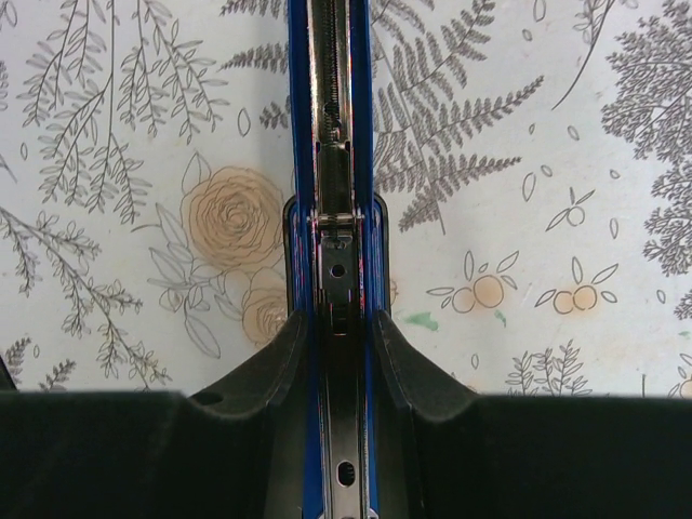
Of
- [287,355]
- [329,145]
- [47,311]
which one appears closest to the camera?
[287,355]

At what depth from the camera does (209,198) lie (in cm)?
15.8

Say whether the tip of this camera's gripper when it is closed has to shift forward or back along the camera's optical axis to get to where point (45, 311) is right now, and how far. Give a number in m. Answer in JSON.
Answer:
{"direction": "forward", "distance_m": 0.020}

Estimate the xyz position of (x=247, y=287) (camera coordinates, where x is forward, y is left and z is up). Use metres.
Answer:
(0.164, 0.038, -0.009)

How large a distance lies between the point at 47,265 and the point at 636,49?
230mm

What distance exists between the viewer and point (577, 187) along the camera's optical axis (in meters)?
0.15

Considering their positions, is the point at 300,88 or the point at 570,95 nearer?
the point at 300,88

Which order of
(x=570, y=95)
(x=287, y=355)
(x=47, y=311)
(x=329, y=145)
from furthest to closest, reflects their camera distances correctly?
(x=47, y=311) > (x=570, y=95) > (x=329, y=145) > (x=287, y=355)

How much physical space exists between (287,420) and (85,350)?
0.14 meters

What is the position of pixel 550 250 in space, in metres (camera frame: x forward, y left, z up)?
(0.157, -0.076, 0.005)

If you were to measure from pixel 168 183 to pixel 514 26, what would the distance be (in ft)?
0.44

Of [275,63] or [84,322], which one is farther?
[84,322]

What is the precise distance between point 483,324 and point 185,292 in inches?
4.58

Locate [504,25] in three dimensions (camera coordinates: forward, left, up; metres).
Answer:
(0.144, -0.054, 0.082)

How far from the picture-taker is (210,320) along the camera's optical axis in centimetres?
16.7

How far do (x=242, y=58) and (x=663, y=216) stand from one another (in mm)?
162

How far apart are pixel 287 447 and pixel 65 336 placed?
0.465 ft

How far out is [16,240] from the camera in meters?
0.16

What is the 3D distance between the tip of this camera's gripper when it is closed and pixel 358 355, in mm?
19

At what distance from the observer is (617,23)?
0.14 metres

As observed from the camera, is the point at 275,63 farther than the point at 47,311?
No

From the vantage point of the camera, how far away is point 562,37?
144 mm

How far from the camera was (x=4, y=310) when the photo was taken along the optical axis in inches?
6.67

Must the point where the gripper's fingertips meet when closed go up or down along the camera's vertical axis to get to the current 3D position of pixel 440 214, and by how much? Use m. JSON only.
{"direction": "up", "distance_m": 0.037}

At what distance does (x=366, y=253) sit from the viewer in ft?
0.42

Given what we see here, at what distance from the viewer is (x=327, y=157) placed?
123mm

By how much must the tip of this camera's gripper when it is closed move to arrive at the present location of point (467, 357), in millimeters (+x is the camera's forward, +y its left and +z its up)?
(17, -49, -17)
